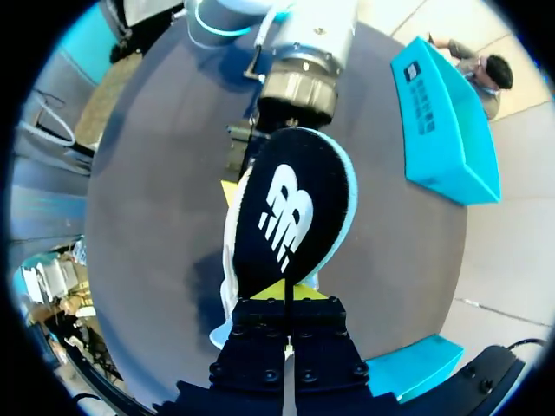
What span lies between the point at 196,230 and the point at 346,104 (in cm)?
33.7

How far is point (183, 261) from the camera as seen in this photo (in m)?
0.236

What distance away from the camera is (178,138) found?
23.6 centimetres

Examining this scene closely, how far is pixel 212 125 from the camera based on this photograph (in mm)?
247

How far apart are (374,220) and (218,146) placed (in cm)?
28.1

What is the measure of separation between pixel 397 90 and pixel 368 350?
24.11 inches

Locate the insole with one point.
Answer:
(295, 204)

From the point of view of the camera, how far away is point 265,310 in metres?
0.077

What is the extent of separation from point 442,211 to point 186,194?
1.763 ft

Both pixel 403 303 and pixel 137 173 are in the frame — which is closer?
pixel 137 173

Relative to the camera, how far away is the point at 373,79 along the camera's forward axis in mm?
305

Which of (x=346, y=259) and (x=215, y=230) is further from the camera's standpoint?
(x=346, y=259)

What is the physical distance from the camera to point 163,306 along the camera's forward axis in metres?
0.224

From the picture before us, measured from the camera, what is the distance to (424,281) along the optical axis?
0.318 m

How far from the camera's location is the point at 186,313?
23.2cm

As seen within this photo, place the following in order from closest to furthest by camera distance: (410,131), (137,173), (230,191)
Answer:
(230,191) < (137,173) < (410,131)

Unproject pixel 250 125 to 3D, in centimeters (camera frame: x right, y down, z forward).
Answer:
(-4.6, -10.2, 19.1)

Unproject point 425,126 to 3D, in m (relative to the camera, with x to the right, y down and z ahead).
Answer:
(0.256, -0.163, 0.245)
